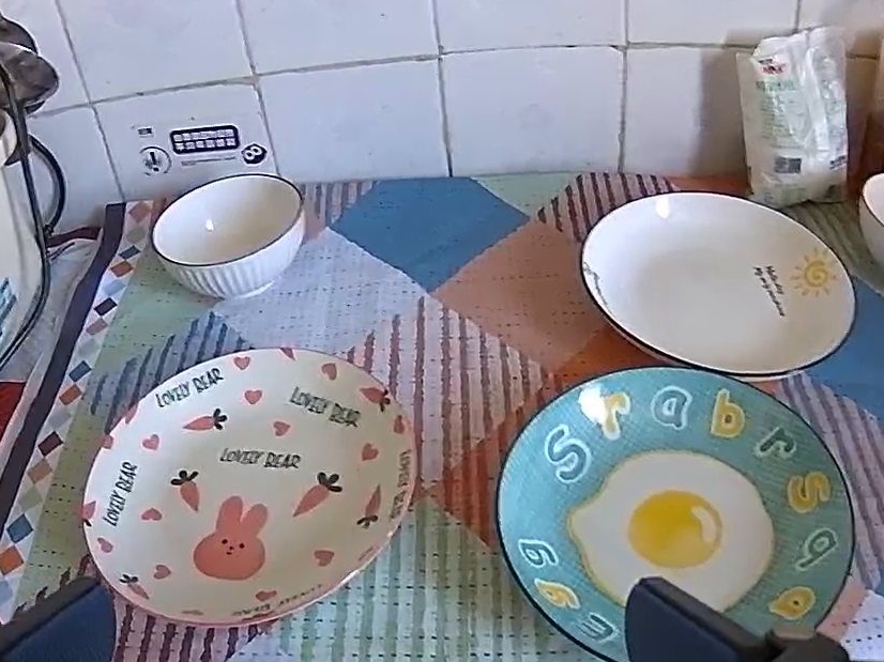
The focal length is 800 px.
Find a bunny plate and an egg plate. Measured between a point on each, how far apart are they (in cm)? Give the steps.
Bunny plate: pixel (250, 480), depth ~ 48.2 cm
Egg plate: pixel (673, 512), depth ~ 41.7 cm
Gap across the image ~ 24.0 cm
Depth gap = 48.2 - 41.7 = 6.5 cm
Straight-line distance = sqrt(gap across the image**2 + depth gap**2) = sqrt(24.0**2 + 6.5**2) = 24.9 cm
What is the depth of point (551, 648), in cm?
38.5
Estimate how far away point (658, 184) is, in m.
0.64
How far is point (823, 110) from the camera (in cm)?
53.9
